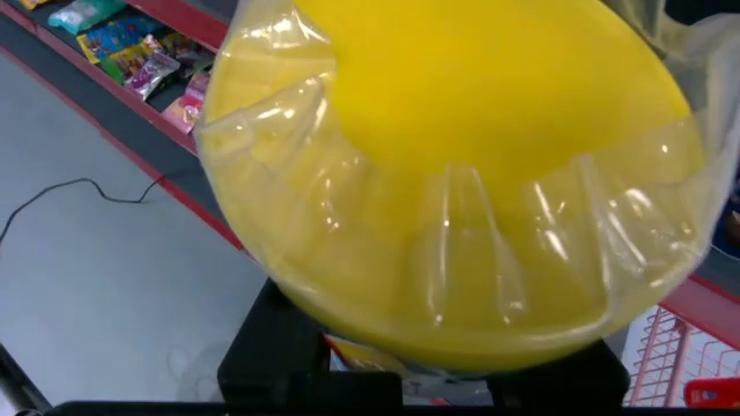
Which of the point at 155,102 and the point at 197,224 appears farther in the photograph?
the point at 197,224

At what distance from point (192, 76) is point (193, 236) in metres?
0.588

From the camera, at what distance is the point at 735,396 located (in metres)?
0.467

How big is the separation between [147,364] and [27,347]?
39.7 centimetres

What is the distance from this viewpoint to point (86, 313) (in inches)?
49.20

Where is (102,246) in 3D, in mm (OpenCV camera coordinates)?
(-950, 136, 1356)

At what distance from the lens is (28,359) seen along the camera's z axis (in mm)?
1176

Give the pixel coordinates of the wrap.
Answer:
[464, 266]

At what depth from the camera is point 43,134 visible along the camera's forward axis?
158.0 centimetres

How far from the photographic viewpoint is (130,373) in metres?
1.161

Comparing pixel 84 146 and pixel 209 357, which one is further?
pixel 84 146

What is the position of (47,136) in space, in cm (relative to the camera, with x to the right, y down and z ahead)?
(-133.0, -30.2, 157.3)

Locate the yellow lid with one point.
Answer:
[486, 94]

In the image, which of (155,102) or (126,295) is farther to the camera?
(126,295)

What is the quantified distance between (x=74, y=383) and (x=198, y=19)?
1219 millimetres

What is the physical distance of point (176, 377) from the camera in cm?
115.7

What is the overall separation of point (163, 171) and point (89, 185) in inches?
14.06

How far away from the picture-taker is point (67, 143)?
1555 millimetres

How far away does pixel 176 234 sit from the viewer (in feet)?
4.470
